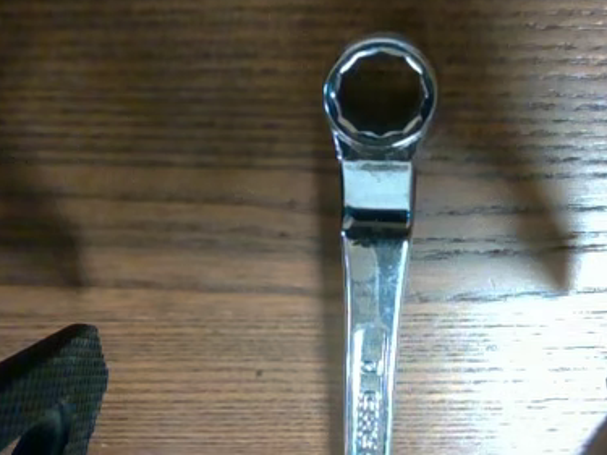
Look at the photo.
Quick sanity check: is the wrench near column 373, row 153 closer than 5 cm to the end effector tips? yes
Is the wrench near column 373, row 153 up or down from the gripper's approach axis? up
